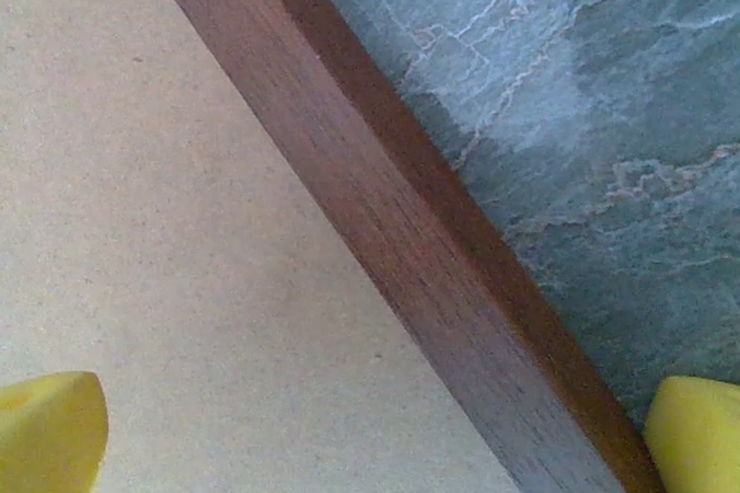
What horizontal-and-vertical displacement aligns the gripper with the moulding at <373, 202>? 0.0 inches to the left, 1.3 inches up
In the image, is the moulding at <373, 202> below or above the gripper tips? above
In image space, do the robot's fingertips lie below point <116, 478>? no
